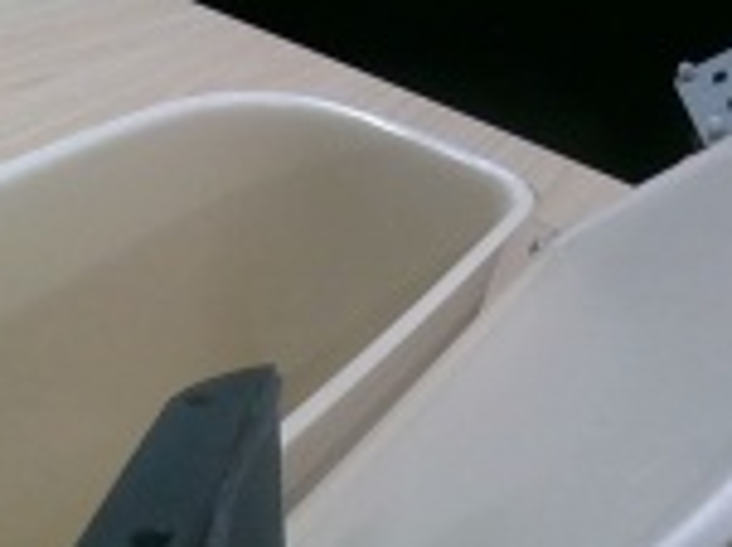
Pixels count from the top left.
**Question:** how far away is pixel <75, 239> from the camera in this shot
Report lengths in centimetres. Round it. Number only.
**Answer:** 20

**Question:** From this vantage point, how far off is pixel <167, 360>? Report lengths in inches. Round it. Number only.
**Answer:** 9

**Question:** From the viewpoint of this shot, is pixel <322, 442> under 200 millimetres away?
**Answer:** yes

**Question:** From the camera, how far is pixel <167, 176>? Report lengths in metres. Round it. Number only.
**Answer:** 0.22

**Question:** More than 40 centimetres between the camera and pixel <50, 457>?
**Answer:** no

